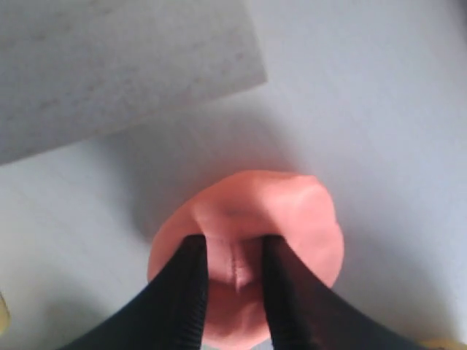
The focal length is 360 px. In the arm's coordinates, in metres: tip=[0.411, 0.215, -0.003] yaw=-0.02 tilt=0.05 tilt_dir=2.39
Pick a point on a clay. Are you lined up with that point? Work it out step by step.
Clay: at (292, 211)
Going straight down, the gripper lands at: (236, 262)
Gap right in the image ≈ 0.017 m
Gap up in the image ≈ 0.018 m
Image right, in the arm's axes = (cos(yaw), sin(yaw)) = (cos(-0.02), sin(-0.02)) = (1.000, -0.020)
Image up, in the arm's axes = (-sin(yaw), cos(yaw)) = (0.020, 1.000)
Move = gap right × image right + gap up × image up = 0.017 × (1.000, -0.020) + 0.018 × (0.020, 1.000) = (0.017, 0.018) m
New position = tip + move = (0.411, 0.215) + (0.017, 0.018) = (0.428, 0.233) m
Distance to move = √(0.017² + 0.018²) = 0.025 m
Lined up (within 0.02 m)? 0.025 ≥ 0.02, so no
